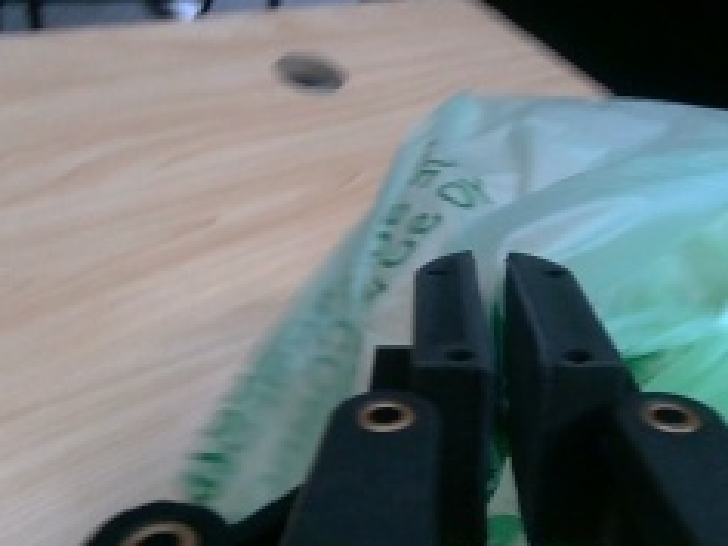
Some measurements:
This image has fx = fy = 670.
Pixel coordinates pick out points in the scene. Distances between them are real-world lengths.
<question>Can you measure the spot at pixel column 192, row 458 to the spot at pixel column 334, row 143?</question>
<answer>23.0cm</answer>
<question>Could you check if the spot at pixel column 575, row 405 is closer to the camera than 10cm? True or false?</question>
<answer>True</answer>
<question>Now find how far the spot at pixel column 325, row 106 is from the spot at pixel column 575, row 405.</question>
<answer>40.0cm</answer>
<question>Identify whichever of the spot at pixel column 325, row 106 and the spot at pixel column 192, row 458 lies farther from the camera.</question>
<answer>The spot at pixel column 325, row 106</answer>
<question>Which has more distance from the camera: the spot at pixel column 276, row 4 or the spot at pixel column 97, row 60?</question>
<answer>The spot at pixel column 276, row 4</answer>
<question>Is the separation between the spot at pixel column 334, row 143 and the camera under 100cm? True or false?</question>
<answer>True</answer>
